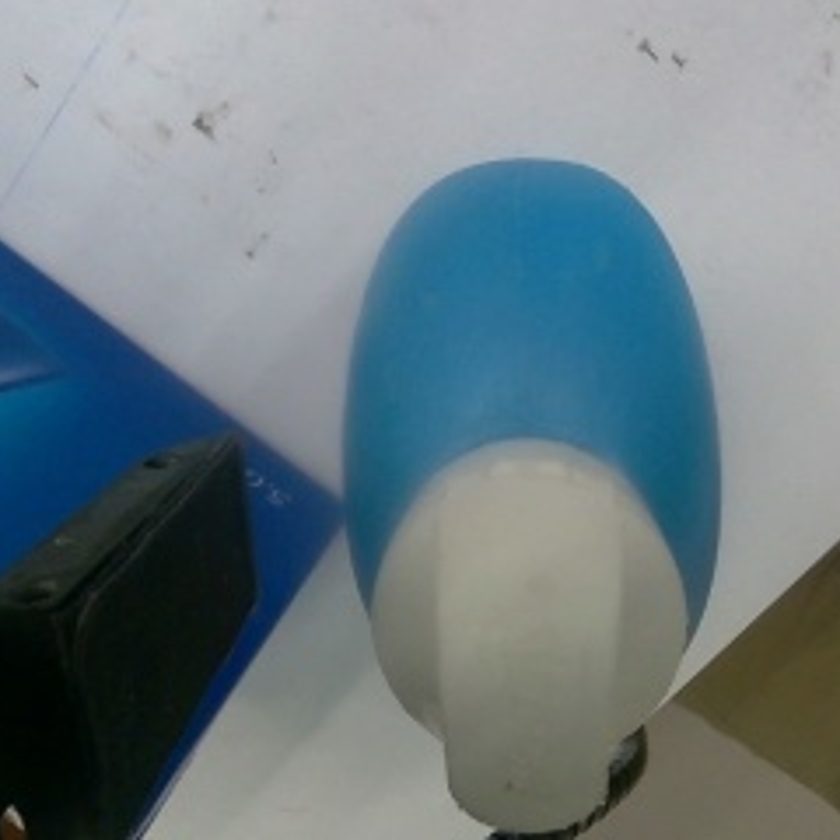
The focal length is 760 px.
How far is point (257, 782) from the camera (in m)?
0.295
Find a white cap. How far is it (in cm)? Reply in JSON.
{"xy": [526, 614], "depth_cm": 6.6}
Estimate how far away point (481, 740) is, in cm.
6.7
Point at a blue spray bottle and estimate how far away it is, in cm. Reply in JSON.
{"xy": [533, 449], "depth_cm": 7.9}
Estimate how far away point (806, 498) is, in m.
0.258
